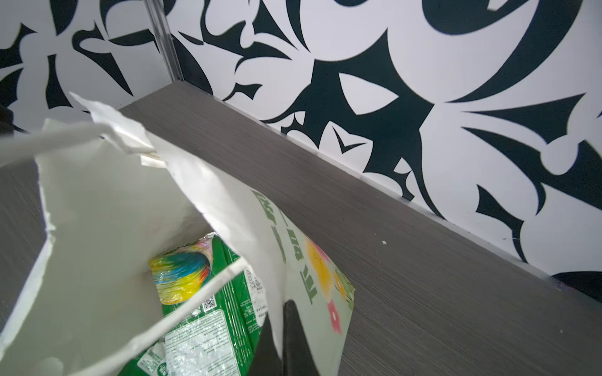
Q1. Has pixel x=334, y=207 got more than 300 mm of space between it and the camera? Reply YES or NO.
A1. YES

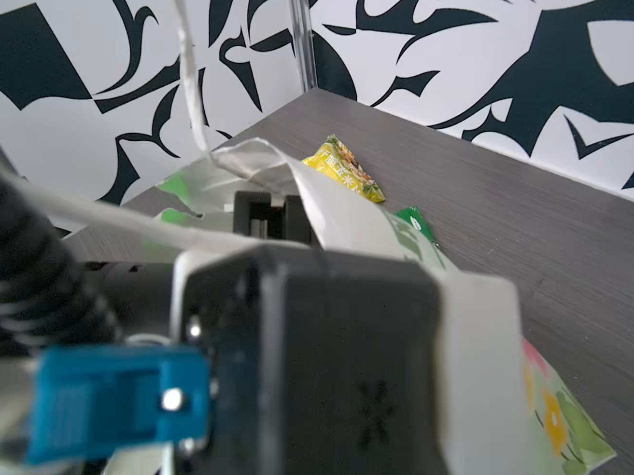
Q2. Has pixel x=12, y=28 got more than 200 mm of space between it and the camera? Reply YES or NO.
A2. YES

